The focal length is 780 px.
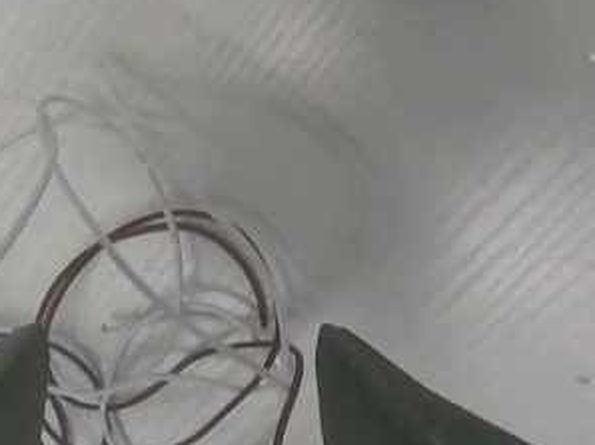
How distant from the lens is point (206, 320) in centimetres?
20.9

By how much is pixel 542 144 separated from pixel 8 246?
0.14m

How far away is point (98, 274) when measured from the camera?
0.21 meters

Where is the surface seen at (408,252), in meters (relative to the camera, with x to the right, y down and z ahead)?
(0.028, 0.007, 0.203)

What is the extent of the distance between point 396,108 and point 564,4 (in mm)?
42

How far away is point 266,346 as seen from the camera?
21.0cm

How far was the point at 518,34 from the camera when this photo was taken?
0.625ft

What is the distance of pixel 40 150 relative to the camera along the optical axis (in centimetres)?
20.2

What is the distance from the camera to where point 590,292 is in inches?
7.97

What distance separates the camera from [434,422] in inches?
4.01

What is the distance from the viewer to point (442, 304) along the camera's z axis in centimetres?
20.5

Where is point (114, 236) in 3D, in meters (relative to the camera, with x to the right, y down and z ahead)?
(-0.048, 0.003, 0.206)

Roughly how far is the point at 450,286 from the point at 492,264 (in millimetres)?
11

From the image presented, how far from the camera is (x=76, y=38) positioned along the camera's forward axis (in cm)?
19.6

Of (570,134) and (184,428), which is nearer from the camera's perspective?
(570,134)

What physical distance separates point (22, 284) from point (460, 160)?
0.12 meters

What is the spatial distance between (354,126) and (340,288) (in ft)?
0.14

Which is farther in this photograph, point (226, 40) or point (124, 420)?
point (124, 420)

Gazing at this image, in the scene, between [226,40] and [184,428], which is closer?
[226,40]

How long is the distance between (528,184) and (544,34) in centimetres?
3.4

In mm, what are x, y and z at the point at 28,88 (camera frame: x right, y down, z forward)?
(-69, -36, 199)
